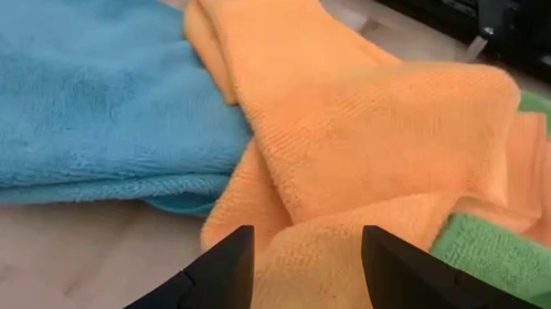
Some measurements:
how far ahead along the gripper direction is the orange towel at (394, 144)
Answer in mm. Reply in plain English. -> Only counting the approach direction, the orange towel at (394, 144) is forward of the fingertip plane by 58 millimetres.
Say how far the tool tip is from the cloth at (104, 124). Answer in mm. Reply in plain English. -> The straight-line distance between the gripper tips and the cloth at (104, 124) is 101 millimetres.
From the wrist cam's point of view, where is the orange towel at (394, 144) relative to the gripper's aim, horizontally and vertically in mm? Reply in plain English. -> The alignment correction needed for the orange towel at (394, 144) in the gripper's own frame is 41 millimetres right and 14 millimetres up.
